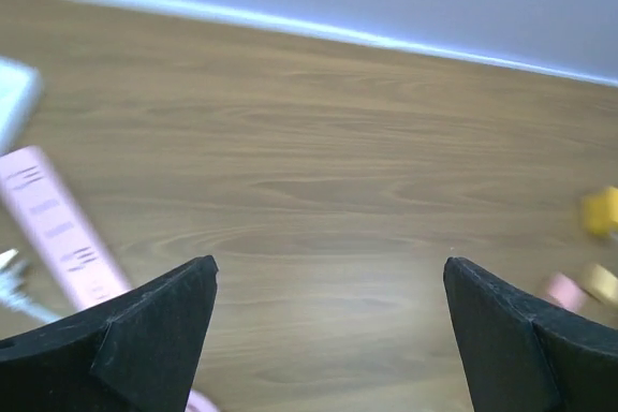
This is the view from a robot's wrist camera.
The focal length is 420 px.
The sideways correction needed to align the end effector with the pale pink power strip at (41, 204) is 0.302 m left.
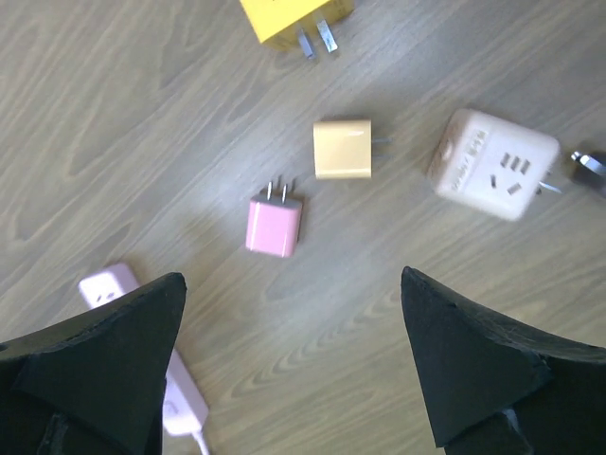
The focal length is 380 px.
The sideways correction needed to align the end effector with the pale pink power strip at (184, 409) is 0.123 m left.
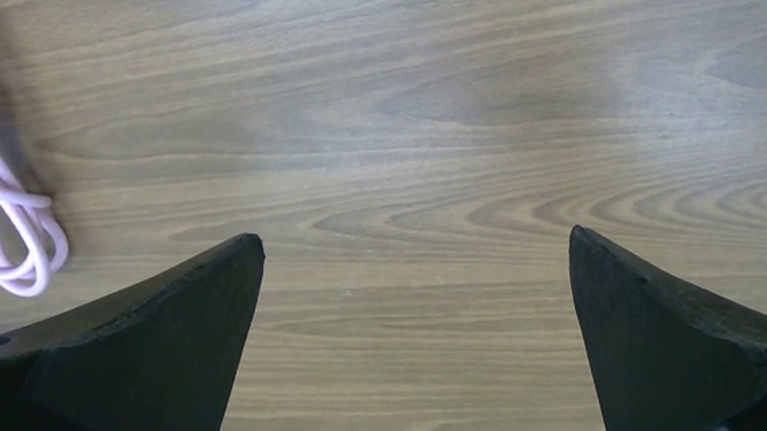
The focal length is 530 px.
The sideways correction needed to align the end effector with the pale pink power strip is 0.237 m left.
